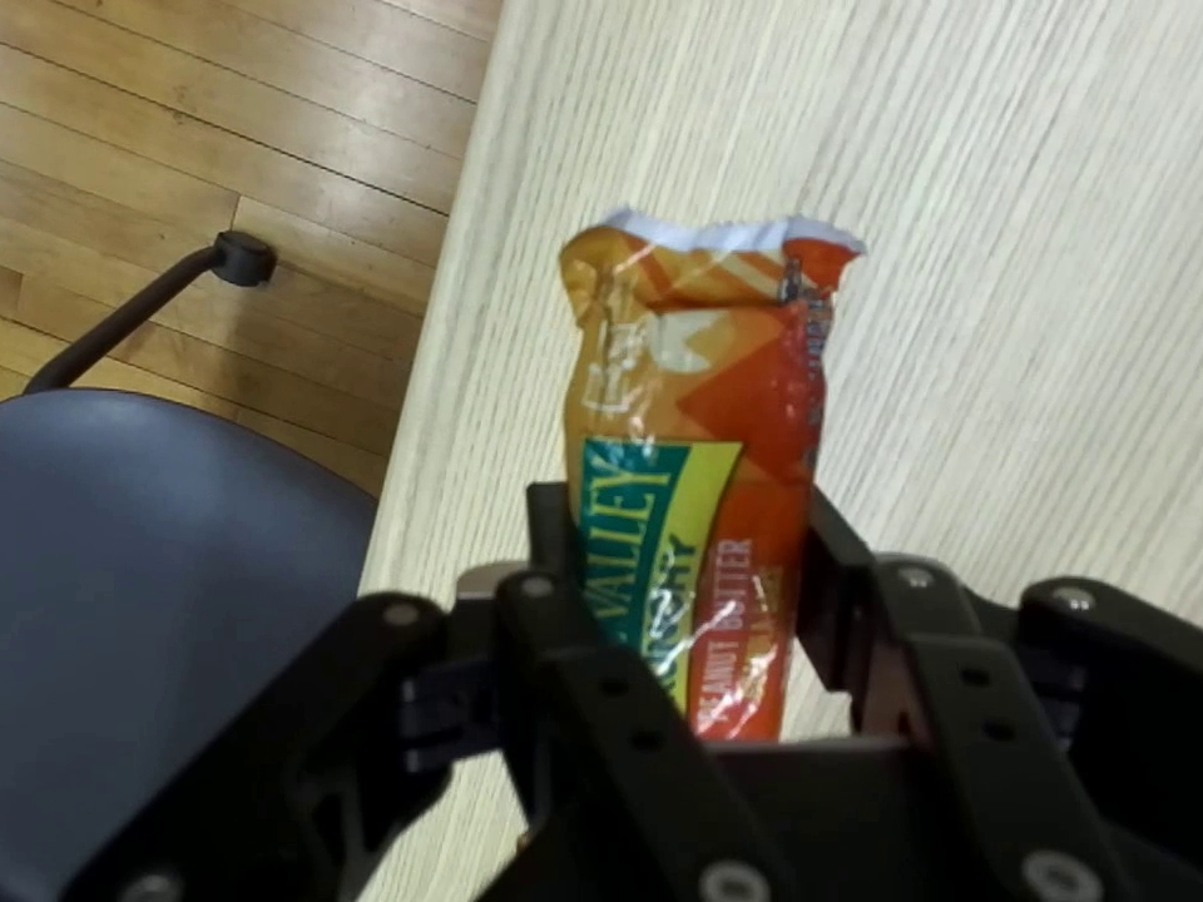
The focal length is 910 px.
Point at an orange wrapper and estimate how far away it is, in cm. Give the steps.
Position in the image: (701, 302)
Edges: (567, 446), (813, 488)
Apparent size = sqrt((813 - 567)**2 + (488 - 446)**2) = 250 px
Actual size ~ 3.9 cm
Depth = focal length * actual size / apparent size = 910 * 3.9 / 250 = 14.2 cm
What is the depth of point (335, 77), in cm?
94.2
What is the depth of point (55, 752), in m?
0.682
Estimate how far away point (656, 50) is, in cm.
26.0
